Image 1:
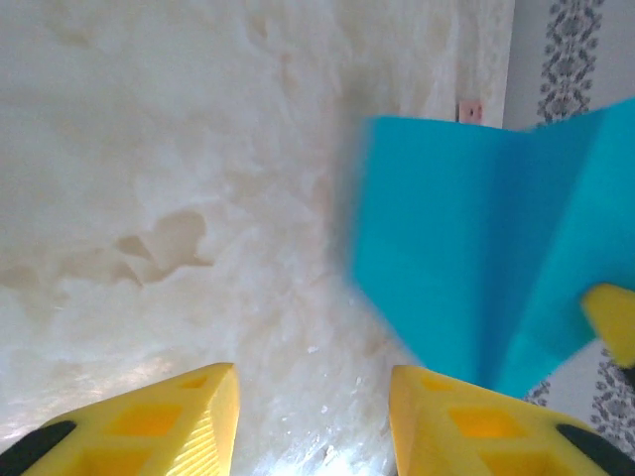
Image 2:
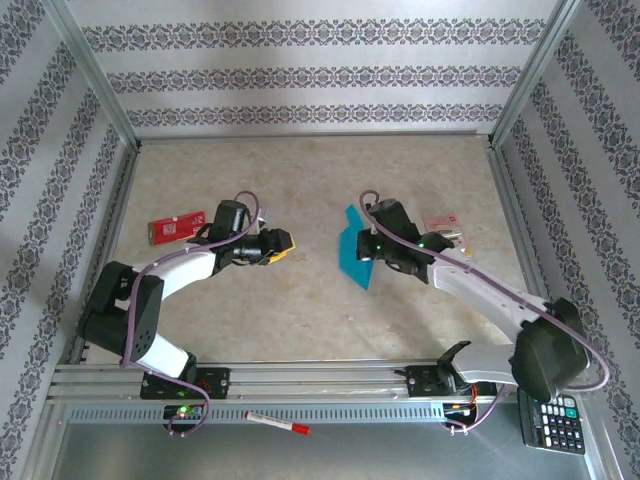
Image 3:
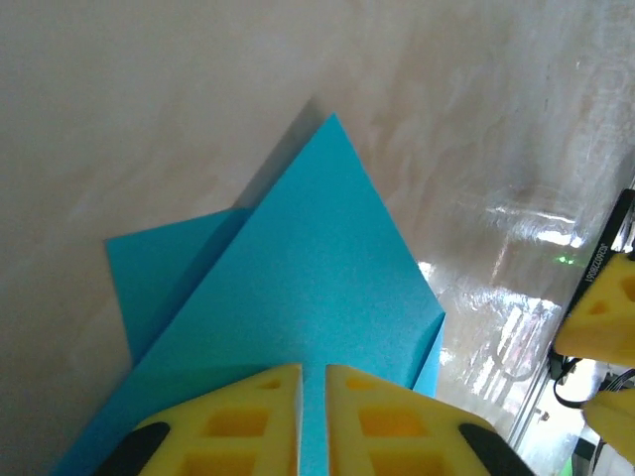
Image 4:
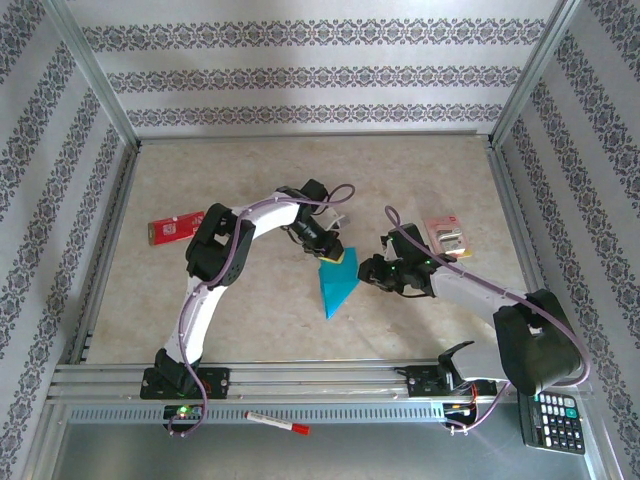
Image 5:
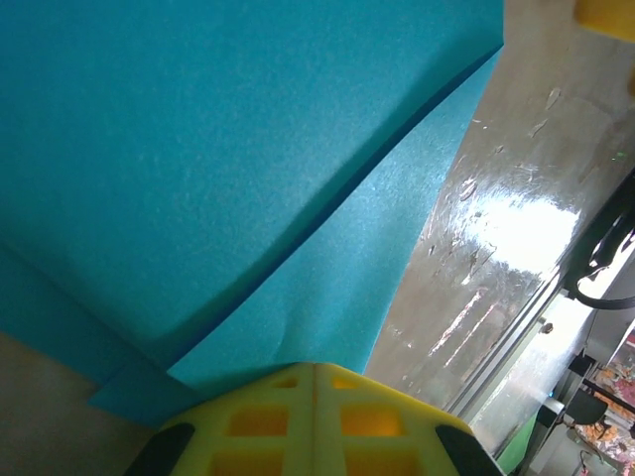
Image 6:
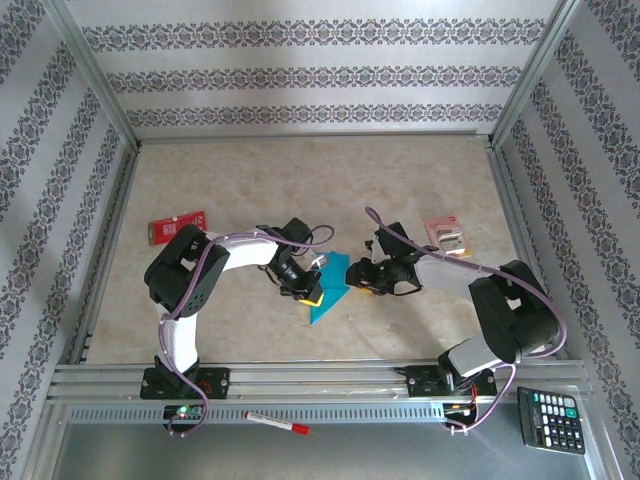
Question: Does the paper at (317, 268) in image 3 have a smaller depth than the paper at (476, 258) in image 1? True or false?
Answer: true

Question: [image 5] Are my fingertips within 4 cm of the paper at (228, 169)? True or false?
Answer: false

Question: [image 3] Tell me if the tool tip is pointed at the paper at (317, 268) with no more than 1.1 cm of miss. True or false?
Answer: false

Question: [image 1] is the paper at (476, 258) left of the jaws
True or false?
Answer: false

